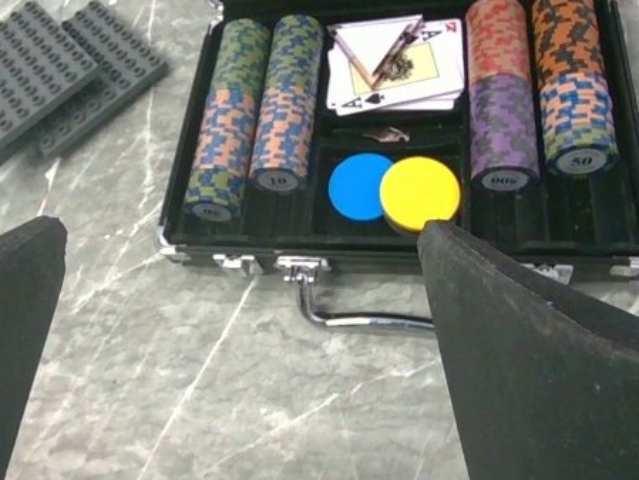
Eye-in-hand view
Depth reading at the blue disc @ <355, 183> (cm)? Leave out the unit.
42.1
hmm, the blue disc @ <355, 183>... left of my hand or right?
right
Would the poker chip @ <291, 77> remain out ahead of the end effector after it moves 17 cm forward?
Yes.
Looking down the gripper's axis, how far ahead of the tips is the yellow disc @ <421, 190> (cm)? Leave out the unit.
15.5
